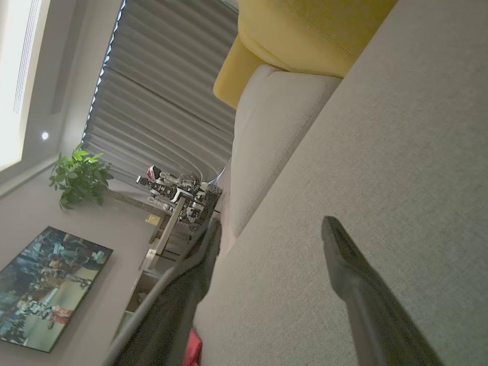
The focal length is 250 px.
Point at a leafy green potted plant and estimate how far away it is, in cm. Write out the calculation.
Position in the image: (78, 177)
Edge pixels: (68, 209), (90, 153)
Apparent size = sqrt((90 - 68)**2 + (209 - 153)**2) = 60 px
Actual size ~ 67.1 cm
Depth = focal length * actual size / apparent size = 250 * 67.1 / 60 = 279.6 cm
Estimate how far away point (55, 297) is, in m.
2.018
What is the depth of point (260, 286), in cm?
34.0
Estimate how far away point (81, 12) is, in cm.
256.3
